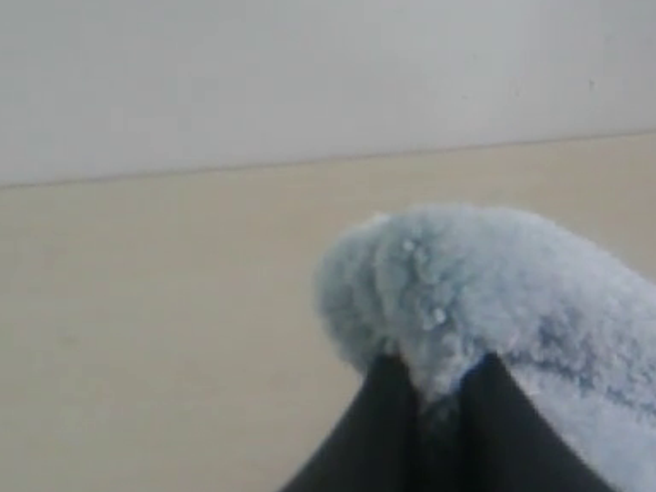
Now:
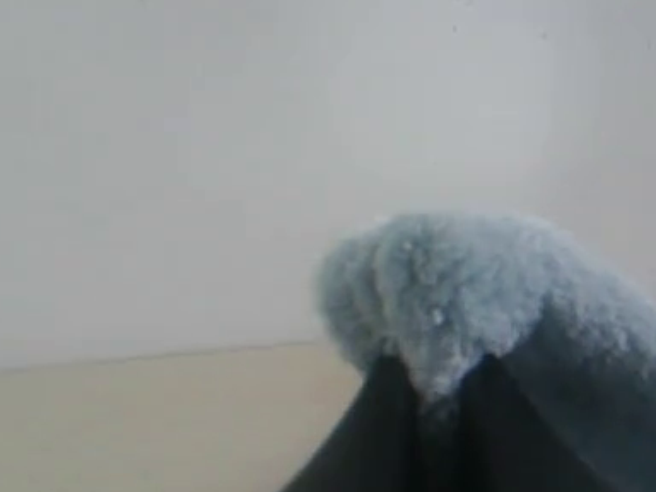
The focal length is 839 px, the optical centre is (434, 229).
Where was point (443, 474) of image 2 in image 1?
on the gripper
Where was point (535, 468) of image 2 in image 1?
on the gripper
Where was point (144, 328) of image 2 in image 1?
[72, 160]
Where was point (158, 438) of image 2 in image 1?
[86, 307]
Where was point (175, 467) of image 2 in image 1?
[103, 349]
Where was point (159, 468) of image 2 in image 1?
[83, 351]
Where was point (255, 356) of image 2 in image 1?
[215, 195]
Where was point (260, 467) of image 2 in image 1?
[209, 352]
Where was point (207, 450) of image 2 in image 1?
[145, 326]
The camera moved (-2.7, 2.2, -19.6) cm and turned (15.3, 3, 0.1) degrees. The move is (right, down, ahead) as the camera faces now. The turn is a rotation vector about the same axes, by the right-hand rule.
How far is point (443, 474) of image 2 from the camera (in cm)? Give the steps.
Same point in image 1: it moves with the camera, so can't triangulate
Depth by eye ≈ 10.9 cm
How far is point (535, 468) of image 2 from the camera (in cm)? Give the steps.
Same point in image 1: it moves with the camera, so can't triangulate
Depth by eye ≈ 8.4 cm
